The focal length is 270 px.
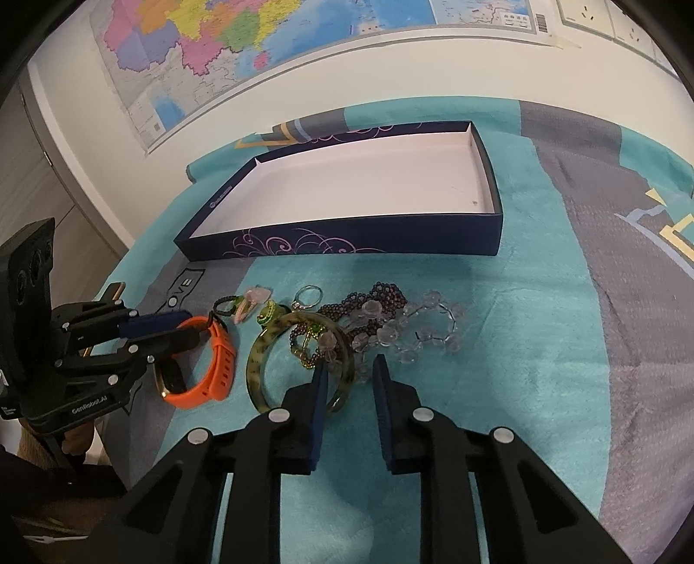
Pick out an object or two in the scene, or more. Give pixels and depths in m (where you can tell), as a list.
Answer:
- mottled green bangle (260, 352)
- keyring (309, 295)
- box (347, 245): 0.179 m
- worktop cloth (541, 346): 0.105 m

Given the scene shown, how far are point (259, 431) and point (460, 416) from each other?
8.3cm

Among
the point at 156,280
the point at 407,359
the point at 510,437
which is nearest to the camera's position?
the point at 510,437

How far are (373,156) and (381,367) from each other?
0.25 m

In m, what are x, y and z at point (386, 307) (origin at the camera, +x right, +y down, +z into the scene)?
(0.020, 0.004, 0.143)

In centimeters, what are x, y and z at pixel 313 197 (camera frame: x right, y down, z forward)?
(-3.5, -10.3, 25.1)

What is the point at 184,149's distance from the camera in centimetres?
48.9

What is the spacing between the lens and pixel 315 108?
349 millimetres

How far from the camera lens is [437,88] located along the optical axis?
0.26 m

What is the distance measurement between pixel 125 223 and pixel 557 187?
1.55 m

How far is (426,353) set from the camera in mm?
125

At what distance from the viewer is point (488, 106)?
0.24 meters

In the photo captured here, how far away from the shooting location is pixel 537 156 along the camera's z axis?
0.636 feet

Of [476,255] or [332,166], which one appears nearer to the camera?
[476,255]

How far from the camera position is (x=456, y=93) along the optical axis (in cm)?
26.0

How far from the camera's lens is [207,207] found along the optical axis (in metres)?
0.27

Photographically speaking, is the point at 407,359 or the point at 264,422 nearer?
the point at 264,422

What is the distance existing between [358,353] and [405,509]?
0.265 ft
